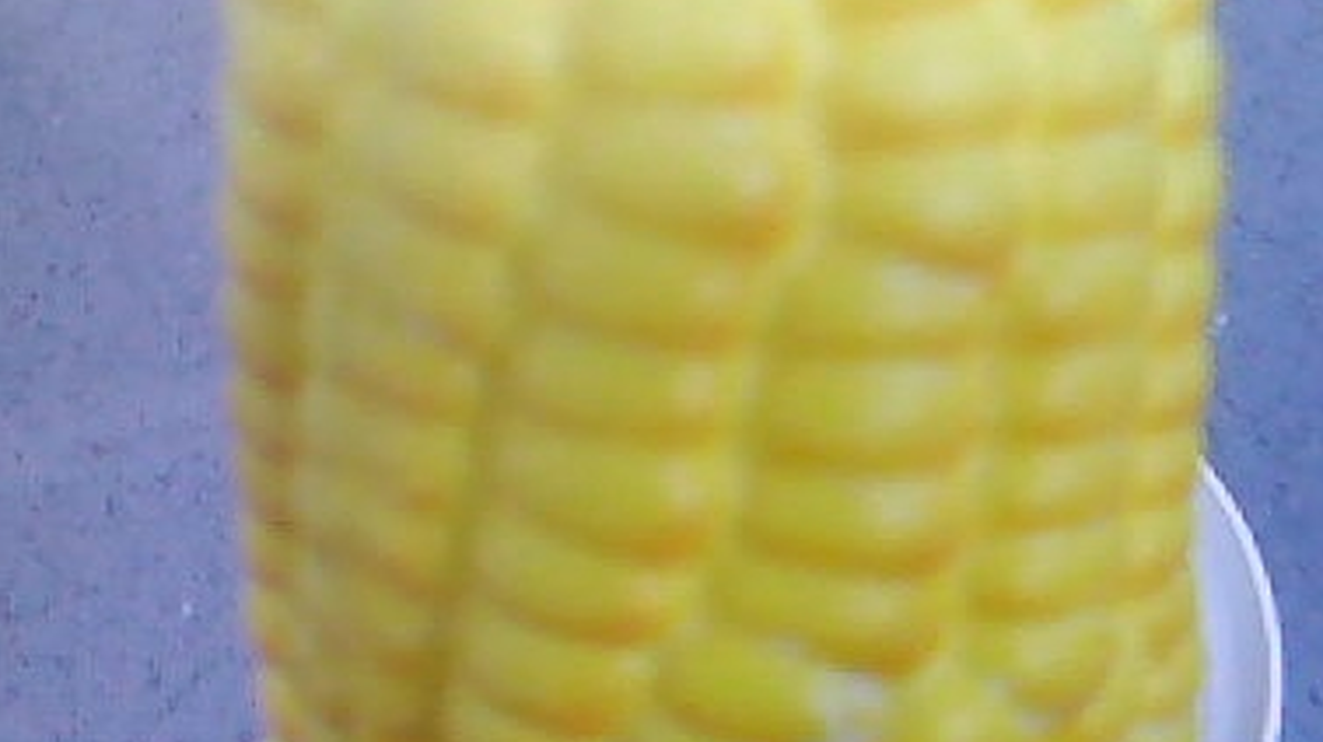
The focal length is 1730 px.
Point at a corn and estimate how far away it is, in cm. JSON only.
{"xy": [719, 215], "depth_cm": 7.1}
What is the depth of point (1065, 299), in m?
0.075
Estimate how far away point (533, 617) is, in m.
0.078
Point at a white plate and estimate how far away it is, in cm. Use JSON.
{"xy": [1240, 733], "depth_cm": 41.4}
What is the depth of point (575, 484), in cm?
7.6
